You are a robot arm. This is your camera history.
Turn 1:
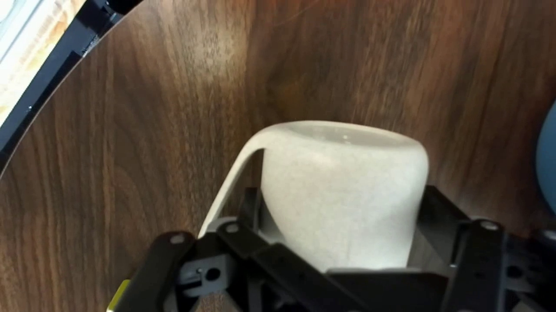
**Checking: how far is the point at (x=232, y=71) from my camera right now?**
0.19 metres

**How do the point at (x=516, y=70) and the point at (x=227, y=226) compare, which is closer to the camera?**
the point at (x=227, y=226)

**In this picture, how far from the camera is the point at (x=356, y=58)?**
0.19 metres

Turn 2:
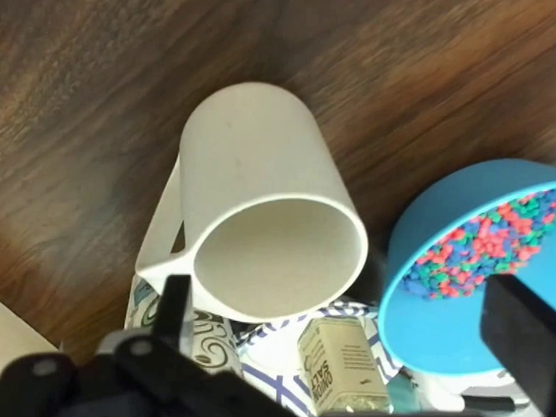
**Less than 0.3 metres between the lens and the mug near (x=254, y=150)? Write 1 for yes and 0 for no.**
1

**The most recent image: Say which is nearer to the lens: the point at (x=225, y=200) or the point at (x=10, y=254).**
the point at (x=225, y=200)

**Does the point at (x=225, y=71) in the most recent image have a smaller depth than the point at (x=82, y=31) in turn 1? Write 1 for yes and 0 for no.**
1

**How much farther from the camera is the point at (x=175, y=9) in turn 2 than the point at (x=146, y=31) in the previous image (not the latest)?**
0.09 metres

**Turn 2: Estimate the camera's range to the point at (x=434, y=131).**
0.34 metres

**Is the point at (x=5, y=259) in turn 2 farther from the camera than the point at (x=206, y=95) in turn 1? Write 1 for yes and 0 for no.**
1

